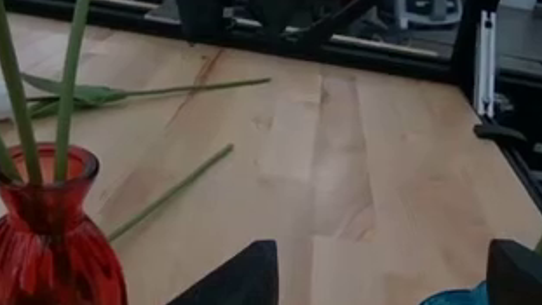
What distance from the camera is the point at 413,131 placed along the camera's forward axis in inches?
23.51

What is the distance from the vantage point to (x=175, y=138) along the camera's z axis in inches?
19.96

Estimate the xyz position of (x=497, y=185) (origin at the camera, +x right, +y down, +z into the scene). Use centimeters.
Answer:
(20.9, 3.0, 49.9)

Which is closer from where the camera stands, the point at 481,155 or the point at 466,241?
the point at 466,241

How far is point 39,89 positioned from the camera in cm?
55.1

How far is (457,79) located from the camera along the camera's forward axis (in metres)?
0.761

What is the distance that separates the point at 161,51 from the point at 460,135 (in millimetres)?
386

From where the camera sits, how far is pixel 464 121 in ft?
2.125

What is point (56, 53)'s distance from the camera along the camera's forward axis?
2.218 feet

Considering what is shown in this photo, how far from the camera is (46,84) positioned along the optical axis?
531 mm

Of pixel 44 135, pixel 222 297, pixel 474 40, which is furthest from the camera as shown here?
pixel 474 40

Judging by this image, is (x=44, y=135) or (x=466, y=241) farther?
(x=44, y=135)

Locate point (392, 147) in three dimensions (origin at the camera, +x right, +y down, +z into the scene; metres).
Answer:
(0.121, -0.005, 0.550)

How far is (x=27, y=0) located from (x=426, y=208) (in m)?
0.634

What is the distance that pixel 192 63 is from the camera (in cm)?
70.3

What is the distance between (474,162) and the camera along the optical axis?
539 millimetres

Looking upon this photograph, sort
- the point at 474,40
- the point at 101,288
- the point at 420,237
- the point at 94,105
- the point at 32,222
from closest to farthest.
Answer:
the point at 32,222 → the point at 101,288 → the point at 420,237 → the point at 94,105 → the point at 474,40

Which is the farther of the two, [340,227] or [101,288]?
[340,227]

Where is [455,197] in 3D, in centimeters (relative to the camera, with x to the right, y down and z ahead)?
(15.8, 3.9, 46.7)

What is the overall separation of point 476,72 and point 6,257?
2.064ft

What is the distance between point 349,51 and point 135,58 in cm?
28.3

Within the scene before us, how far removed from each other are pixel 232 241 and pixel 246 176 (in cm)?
9.0

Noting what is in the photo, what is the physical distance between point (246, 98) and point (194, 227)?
0.848 ft
